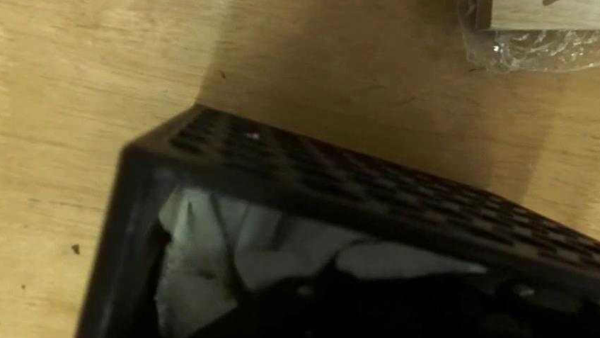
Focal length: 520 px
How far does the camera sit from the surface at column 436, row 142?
223 mm.
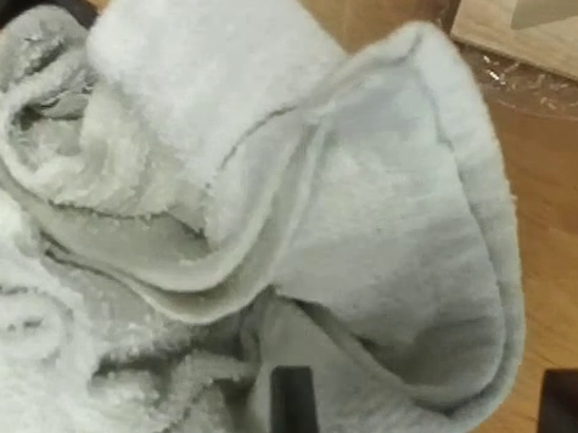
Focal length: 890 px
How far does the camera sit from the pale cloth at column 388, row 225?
178 mm.
